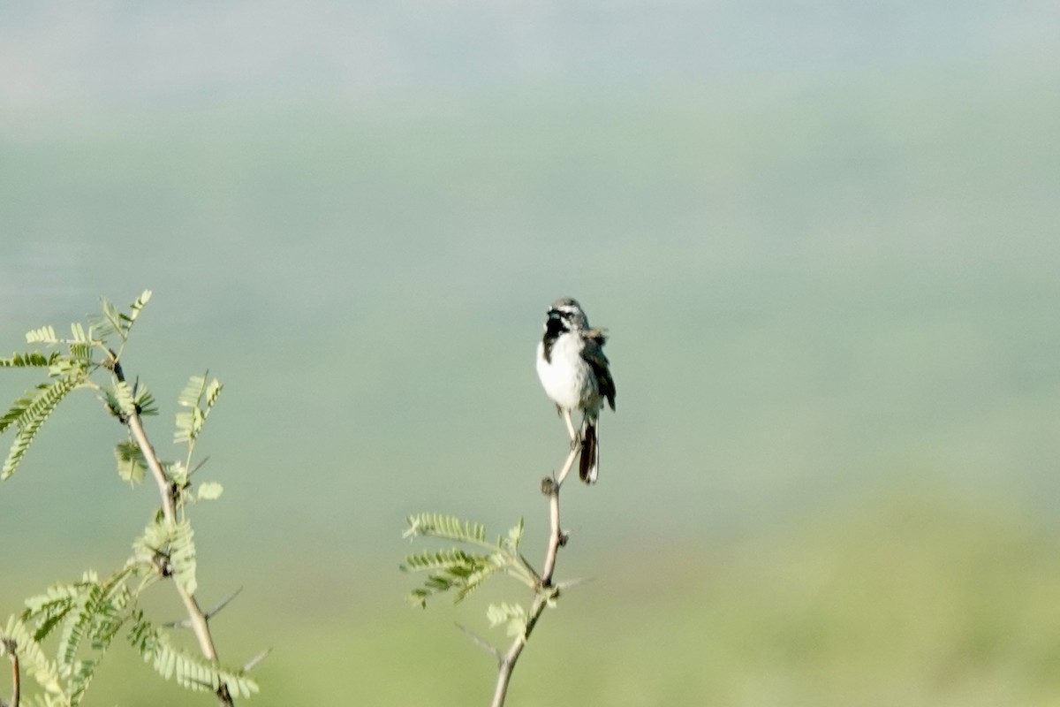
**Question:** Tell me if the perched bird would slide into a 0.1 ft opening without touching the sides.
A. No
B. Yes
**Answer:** A. No

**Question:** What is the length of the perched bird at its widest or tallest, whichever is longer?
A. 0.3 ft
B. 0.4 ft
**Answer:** B. 0.4 ft

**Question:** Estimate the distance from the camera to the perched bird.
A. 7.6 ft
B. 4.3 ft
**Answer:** B. 4.3 ft

